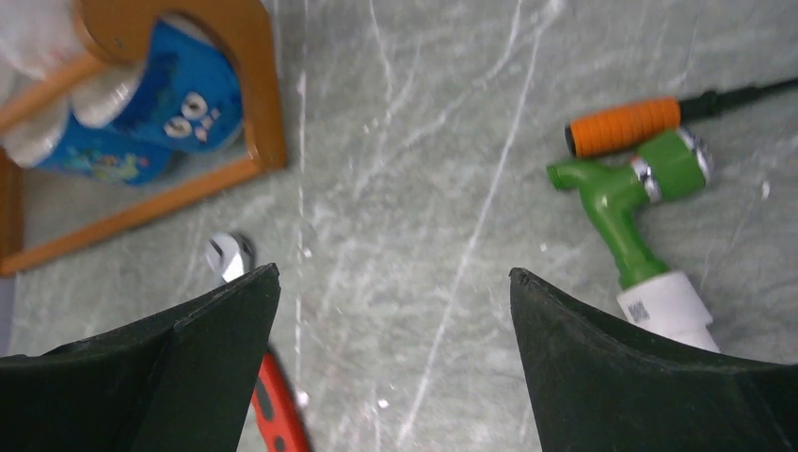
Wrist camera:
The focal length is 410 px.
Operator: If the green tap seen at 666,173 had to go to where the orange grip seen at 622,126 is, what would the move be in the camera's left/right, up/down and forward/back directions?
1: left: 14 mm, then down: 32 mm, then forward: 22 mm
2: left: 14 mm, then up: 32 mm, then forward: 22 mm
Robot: 2
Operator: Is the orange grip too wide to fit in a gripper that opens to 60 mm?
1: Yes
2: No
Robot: 2
